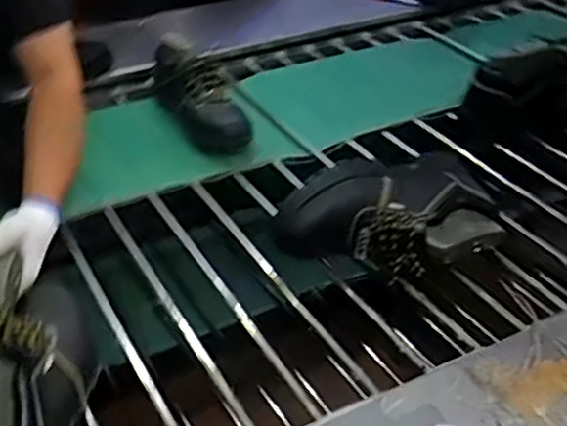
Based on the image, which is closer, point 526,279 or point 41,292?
point 41,292

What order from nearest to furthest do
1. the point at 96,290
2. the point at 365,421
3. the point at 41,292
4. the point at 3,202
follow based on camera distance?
1. the point at 365,421
2. the point at 41,292
3. the point at 96,290
4. the point at 3,202

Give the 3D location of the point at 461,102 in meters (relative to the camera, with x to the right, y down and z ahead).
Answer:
(0.287, -0.178, 1.189)

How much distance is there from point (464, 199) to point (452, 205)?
20mm

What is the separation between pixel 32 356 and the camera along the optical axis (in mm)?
610

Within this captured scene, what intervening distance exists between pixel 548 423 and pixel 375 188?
13.10 inches

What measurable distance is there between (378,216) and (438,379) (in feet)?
0.762

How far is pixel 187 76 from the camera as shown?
43.77 inches

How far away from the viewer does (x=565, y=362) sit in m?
0.736

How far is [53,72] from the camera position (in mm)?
892

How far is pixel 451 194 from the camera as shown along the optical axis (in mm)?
904

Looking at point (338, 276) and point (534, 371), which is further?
point (338, 276)

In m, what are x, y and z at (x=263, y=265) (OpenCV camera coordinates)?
(-0.027, 0.069, 0.897)

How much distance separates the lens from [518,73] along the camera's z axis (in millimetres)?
1155

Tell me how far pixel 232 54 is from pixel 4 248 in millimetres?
783

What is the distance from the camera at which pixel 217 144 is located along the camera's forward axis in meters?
1.114

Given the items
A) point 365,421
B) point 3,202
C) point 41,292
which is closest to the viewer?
point 365,421

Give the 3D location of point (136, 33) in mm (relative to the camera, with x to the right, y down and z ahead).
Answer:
(-307, -369, 1444)

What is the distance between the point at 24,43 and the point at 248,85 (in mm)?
498

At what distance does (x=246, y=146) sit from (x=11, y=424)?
634 mm

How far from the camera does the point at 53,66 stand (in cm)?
89.4

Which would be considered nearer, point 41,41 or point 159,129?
point 41,41

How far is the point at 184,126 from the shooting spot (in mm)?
1132
